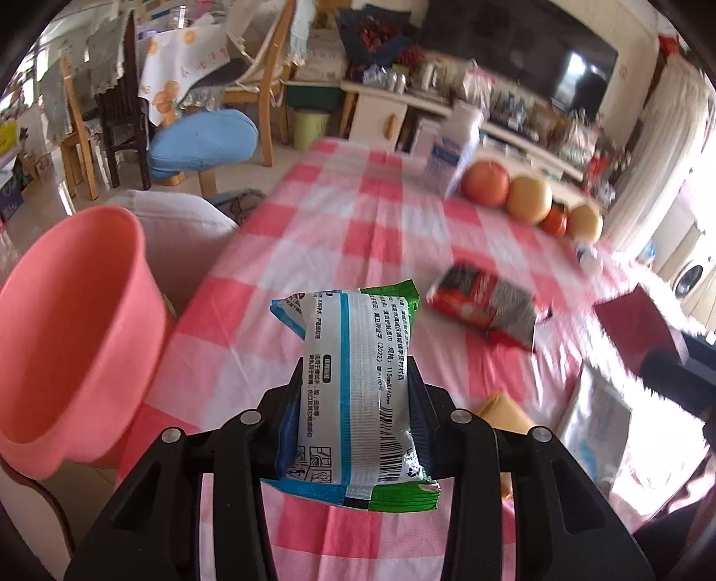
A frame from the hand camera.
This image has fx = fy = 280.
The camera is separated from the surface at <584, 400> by 0.173 meters.
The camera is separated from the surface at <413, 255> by 0.258 meters.
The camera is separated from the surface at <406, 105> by 1.085 meters.
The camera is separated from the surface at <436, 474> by 0.065 meters.
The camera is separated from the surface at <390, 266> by 0.241 meters.
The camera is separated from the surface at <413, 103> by 1.065 meters.
